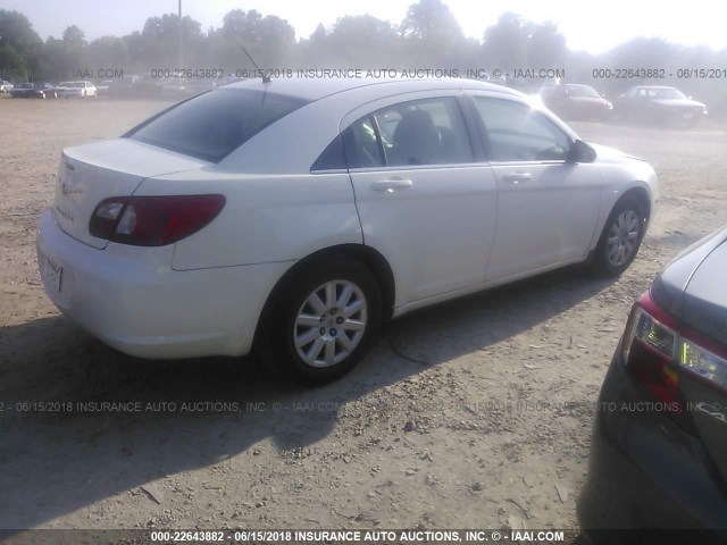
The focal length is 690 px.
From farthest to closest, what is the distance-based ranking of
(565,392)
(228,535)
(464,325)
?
(464,325), (565,392), (228,535)

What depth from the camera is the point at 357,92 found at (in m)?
3.77

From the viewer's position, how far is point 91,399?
11.3 ft

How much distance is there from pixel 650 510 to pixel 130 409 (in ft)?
8.03

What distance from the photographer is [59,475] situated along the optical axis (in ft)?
9.36

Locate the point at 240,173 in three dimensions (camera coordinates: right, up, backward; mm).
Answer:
(-573, 462, -3189)

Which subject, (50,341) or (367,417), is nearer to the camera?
(367,417)

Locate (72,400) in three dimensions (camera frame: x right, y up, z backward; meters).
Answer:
(-1.46, -0.64, -3.43)

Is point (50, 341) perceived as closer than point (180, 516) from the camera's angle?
No

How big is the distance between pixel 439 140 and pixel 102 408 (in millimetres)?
2346

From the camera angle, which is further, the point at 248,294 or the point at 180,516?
the point at 248,294

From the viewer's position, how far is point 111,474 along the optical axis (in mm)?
2875

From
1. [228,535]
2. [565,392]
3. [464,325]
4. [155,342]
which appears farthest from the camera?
[464,325]

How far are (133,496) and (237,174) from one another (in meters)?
1.46

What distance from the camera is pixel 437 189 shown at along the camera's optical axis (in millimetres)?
3846

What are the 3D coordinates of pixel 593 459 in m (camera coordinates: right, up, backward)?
(0.73, -0.59, -2.18)

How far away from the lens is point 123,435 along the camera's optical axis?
10.4ft

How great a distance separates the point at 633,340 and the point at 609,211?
319 cm

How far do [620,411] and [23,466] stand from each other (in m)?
2.41

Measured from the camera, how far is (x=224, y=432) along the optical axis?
3225 mm

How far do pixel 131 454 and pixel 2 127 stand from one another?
17.2m

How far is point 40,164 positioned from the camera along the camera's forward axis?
10344mm

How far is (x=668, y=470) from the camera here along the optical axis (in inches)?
74.2
